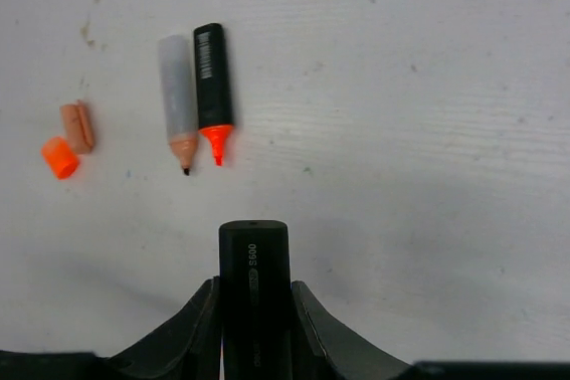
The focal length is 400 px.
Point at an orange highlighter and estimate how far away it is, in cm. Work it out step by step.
Location: (210, 54)
Edges: (210, 24), (218, 165)
Apparent size = sqrt((218 - 210)^2 + (165 - 24)^2) = 141 px
Actual size: about 9.8 cm
Depth = focal length * actual size / apparent size = 400 * 9.8 / 141 = 27.8 cm
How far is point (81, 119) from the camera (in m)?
0.335
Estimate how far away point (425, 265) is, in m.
0.243
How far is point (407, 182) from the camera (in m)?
0.242
